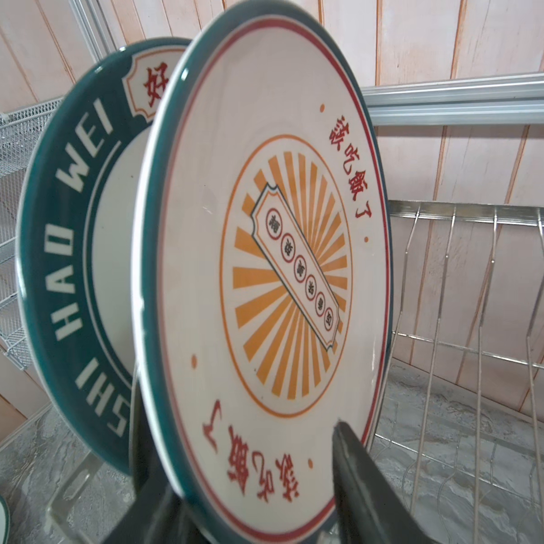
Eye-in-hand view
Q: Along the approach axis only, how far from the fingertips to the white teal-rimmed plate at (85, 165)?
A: 4.8 cm.
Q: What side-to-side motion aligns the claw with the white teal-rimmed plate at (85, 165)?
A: 6.0 cm left.
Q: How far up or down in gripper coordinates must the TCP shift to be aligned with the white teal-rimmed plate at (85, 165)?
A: 6.9 cm up.
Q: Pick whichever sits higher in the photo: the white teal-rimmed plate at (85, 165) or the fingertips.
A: The white teal-rimmed plate at (85, 165).
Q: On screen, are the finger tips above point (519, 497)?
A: Yes.
